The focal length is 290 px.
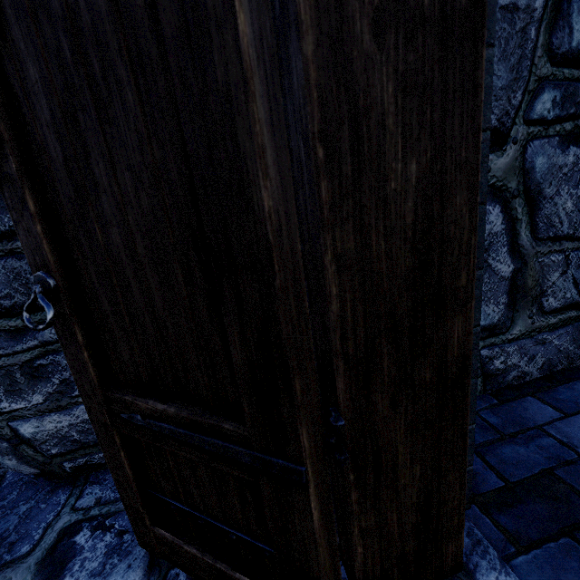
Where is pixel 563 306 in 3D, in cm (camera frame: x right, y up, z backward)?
(157, -10, -166)

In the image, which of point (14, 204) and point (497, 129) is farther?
point (497, 129)

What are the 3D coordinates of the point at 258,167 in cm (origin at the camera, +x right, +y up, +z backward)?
(-5, 18, -42)

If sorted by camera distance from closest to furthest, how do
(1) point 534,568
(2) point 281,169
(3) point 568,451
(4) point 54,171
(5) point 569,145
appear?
(2) point 281,169 < (4) point 54,171 < (1) point 534,568 < (3) point 568,451 < (5) point 569,145

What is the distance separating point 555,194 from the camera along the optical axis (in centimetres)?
146

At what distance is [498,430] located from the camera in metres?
1.43

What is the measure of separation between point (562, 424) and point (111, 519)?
2135 millimetres

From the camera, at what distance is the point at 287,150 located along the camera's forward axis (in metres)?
0.48

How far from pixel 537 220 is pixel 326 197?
153 centimetres

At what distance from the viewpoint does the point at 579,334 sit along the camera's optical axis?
5.76ft

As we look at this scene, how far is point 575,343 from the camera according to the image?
69.5 inches

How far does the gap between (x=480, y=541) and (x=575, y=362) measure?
1440 millimetres

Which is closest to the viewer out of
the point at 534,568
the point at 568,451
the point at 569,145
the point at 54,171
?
the point at 54,171

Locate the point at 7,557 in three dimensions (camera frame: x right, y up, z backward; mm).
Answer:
(-1129, -1071, -1160)

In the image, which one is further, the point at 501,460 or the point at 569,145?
the point at 569,145

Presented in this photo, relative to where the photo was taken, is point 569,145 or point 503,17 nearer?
point 503,17

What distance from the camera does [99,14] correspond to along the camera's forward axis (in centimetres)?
50

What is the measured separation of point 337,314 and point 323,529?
0.48 m

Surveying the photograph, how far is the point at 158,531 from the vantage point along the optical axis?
1000 millimetres

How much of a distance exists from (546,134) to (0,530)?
306cm

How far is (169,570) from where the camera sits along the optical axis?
3.42ft

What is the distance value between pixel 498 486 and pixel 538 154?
4.90ft

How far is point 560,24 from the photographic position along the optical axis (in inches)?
49.1
